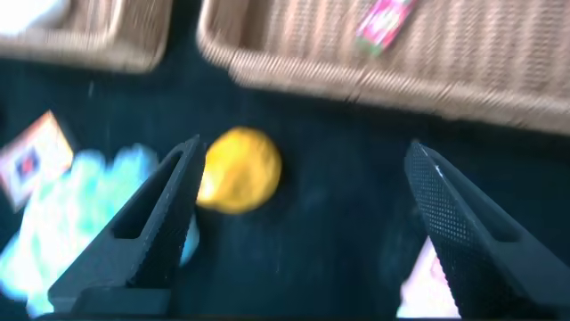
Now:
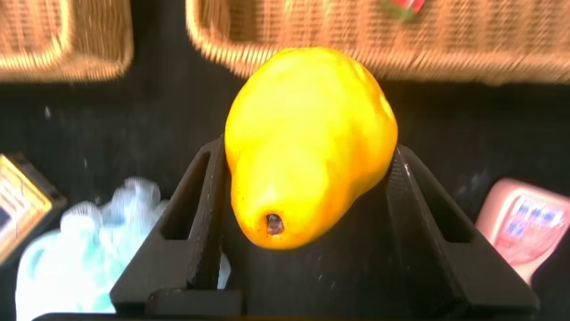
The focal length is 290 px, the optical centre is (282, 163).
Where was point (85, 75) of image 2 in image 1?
[124, 65]
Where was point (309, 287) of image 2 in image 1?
[266, 274]
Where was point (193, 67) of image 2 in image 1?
[207, 68]
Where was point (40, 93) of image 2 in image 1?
[90, 72]
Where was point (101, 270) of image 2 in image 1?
[91, 202]
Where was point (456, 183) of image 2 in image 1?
[411, 199]
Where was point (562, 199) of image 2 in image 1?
hidden
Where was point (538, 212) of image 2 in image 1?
hidden
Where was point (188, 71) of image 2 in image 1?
[202, 71]
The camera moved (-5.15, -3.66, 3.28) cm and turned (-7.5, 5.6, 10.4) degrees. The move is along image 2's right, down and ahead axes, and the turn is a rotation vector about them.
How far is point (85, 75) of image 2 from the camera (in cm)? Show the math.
Same point in image 1: (124, 65)
Lens distortion: small
Without the rotation = (124, 65) rotated by (7.5, -5.6, -10.4) degrees = (55, 50)
Disparity in x = 55 − 85 = -30 px
Pixels from centre = 55 − 282 = -227 px
Depth = (focal length × move right − pixels from centre × move ahead) ÷ disparity = (290 × (-5.15) − (-227) × 3.28) ÷ (-30) = (-1493.5 − (-744.56)) ÷ (-30) = -748.94 ÷ (-30) = 25.0 cm
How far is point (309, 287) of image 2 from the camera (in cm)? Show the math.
Same point in image 1: (266, 274)
Lens distortion: small
Without the rotation = (266, 274) rotated by (7.5, -5.6, -10.4) degrees = (255, 237)
Disparity in x = 255 − 309 = -54 px
Pixels from centre = 255 − 282 = -27 px
Depth = (focal length × move right − pixels from centre × move ahead) ÷ disparity = (290 × (-5.15) − (-27) × 3.28) ÷ (-54) = (-1493.5 − (-88.56)) ÷ (-54) = -1404.94 ÷ (-54) = 26.0 cm
